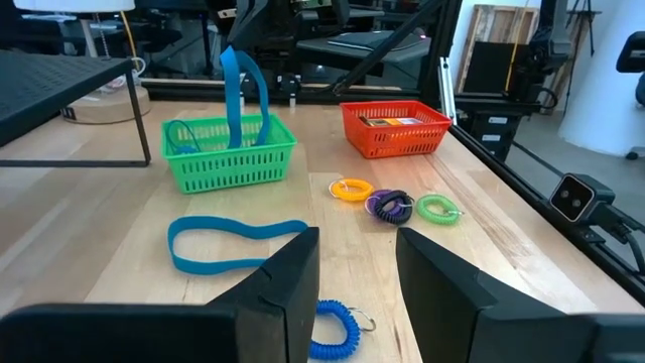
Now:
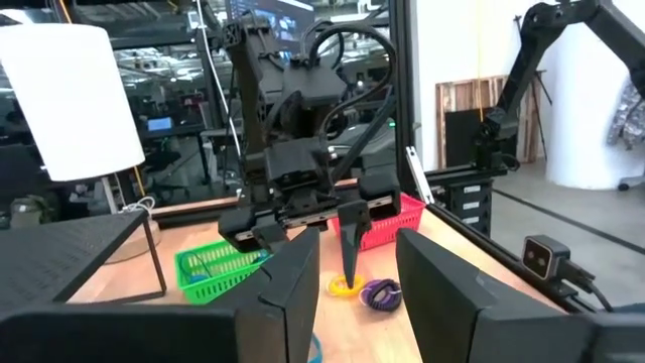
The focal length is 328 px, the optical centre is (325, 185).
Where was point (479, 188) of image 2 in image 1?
[505, 120]
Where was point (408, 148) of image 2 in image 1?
[442, 59]
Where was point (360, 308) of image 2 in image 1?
[364, 215]
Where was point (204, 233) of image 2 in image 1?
[199, 111]
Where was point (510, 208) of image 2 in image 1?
[517, 156]
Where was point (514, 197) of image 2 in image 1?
[522, 147]
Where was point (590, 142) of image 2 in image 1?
[618, 103]
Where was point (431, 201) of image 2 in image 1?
[454, 122]
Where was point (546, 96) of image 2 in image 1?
[590, 44]
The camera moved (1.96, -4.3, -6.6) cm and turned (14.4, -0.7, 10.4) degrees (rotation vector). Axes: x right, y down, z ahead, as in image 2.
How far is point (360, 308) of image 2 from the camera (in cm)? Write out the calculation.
In image 1: (364, 215)
Lens distortion: small
With the camera's turn undone = (364, 215) rotated by (-14.4, 0.7, -10.4) degrees = (383, 293)
Shift in x = 383 - 360 = 23 px
Pixels from centre = 383 - 325 = 58 px
Depth = (focal length · move right - pixels from centre · move ahead) / shift = (328 · 1.96 - 58 · (-6.6)) / 23 = (642.88 - (-382.8)) / 23 = 1025.68 / 23 = 44.6 cm
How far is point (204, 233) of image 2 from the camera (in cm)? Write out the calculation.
In image 1: (199, 111)
Lens distortion: small
With the camera's turn undone = (199, 111) rotated by (-14.4, 0.7, -10.4) degrees = (202, 217)
Shift in y = 217 - 233 = -16 px
Pixels from centre = 217 - 185 = 32 px
Depth = (focal length · move down - pixels from centre · move ahead) / shift = (328 · (-4.3) - 32 · (-6.6)) / (-16) = (-1410.4 - (-211.2)) / (-16) = -1199.2 / (-16) = 75.0 cm
